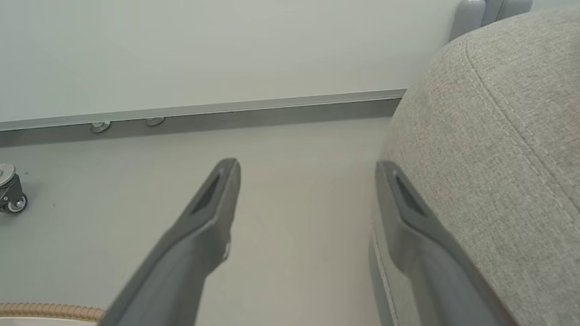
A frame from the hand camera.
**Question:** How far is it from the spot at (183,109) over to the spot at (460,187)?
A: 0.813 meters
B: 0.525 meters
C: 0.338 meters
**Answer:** B

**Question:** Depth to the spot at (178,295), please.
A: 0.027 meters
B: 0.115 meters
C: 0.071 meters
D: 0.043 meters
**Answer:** C

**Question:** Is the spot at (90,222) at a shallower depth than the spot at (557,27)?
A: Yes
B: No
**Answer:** B

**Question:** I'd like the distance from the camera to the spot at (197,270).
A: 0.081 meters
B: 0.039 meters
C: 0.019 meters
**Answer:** A

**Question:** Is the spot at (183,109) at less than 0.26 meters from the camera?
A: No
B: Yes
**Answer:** A

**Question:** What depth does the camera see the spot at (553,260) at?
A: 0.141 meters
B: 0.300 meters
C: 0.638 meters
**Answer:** A

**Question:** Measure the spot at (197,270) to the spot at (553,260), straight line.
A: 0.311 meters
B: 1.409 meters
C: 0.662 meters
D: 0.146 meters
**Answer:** D

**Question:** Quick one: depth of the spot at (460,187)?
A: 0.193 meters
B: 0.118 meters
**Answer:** A

